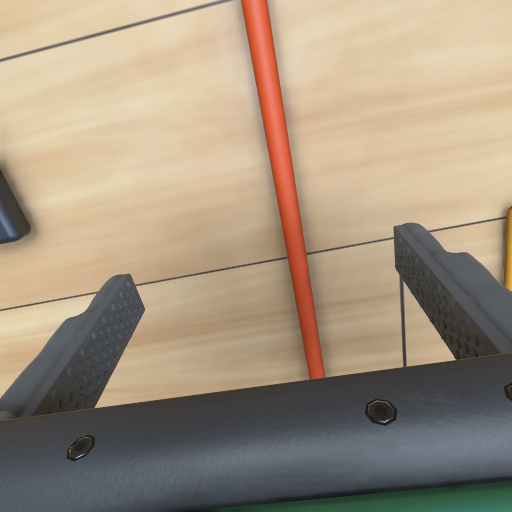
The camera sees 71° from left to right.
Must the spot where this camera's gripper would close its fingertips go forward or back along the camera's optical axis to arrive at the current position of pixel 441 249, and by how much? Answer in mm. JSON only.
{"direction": "back", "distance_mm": 34}

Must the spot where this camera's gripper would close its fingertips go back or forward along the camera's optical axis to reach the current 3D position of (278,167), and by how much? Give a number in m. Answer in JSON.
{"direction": "forward", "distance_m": 0.039}

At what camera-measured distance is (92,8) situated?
17.1 cm

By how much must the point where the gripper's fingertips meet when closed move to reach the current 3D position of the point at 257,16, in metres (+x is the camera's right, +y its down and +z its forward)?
(-0.001, -0.115, 0.009)

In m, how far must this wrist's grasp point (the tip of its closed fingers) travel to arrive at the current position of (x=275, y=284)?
0.087

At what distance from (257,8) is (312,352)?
202 mm

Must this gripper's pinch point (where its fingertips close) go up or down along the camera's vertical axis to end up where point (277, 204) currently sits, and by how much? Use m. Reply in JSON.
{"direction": "up", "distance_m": 0.037}

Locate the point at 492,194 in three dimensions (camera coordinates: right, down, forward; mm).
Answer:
(138, -36, 208)

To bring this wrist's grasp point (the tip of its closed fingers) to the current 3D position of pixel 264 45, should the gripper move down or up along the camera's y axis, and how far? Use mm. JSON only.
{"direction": "up", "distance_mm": 104}

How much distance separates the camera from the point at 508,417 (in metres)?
0.050

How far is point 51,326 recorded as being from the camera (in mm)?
256

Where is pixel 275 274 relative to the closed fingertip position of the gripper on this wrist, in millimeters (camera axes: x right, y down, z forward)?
(11, 6, 82)

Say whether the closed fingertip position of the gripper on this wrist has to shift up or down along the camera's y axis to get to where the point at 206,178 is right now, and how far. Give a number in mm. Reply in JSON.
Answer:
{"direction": "up", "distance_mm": 51}

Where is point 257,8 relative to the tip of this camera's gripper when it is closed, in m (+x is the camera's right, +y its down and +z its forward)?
(-0.001, -0.117, 0.007)

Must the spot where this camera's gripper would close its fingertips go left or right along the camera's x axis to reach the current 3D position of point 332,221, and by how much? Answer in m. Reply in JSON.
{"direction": "right", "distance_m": 0.045}

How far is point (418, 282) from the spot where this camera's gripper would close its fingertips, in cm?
6.2

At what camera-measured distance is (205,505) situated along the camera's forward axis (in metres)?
0.050

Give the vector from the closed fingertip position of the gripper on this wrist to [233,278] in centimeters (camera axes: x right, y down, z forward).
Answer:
(-1.7, 0.9, 8.3)
